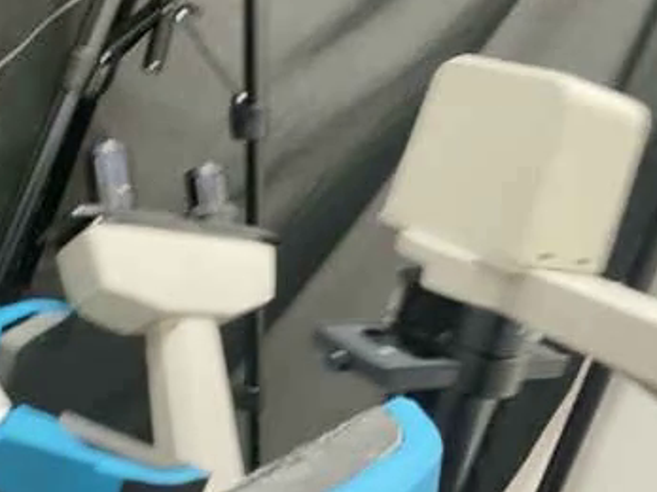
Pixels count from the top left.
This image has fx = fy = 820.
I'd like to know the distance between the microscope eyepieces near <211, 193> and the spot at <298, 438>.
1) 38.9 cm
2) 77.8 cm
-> 2)
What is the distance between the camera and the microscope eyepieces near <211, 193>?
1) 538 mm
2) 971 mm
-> 1)
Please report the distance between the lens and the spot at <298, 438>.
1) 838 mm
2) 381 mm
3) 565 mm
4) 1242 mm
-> 4)
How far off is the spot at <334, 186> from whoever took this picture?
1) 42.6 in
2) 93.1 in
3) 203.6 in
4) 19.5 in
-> 1)
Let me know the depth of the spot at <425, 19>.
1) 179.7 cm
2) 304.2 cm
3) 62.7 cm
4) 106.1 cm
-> 4)
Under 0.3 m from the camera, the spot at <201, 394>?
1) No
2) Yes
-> 1)
